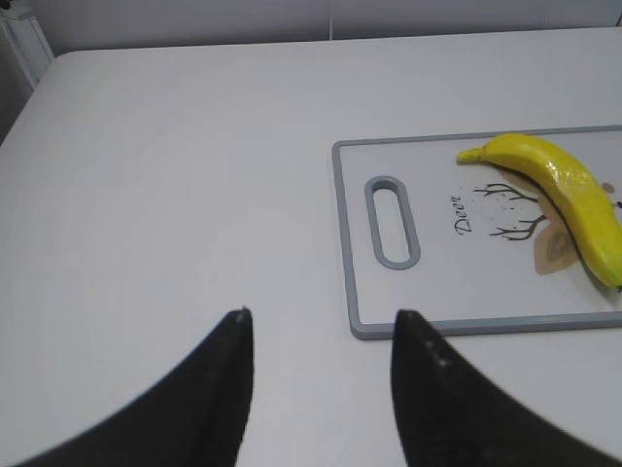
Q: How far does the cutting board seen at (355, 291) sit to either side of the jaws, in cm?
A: 3.1cm to the right.
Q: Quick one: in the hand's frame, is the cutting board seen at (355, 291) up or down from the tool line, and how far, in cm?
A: 12.3cm down.
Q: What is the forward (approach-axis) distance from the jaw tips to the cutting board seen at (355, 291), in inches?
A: 9.9in.
